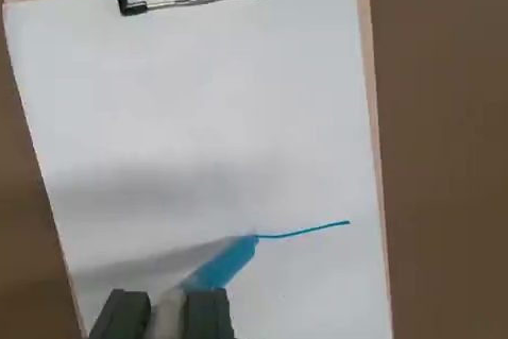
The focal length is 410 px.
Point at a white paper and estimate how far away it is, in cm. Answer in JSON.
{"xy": [202, 134], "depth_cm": 26.1}
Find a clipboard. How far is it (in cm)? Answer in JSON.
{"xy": [369, 70], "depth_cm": 27.2}
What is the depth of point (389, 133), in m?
0.283
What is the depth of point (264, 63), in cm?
25.9
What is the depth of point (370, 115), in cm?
27.7
